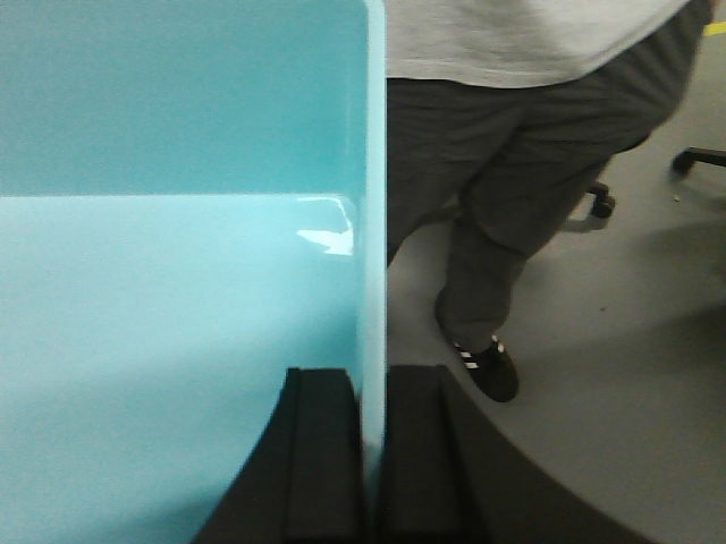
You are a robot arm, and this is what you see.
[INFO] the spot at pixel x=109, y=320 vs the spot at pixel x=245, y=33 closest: The spot at pixel x=245, y=33.
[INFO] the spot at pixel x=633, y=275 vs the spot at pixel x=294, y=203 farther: The spot at pixel x=633, y=275.
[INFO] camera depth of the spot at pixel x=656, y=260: 139.1 centimetres.
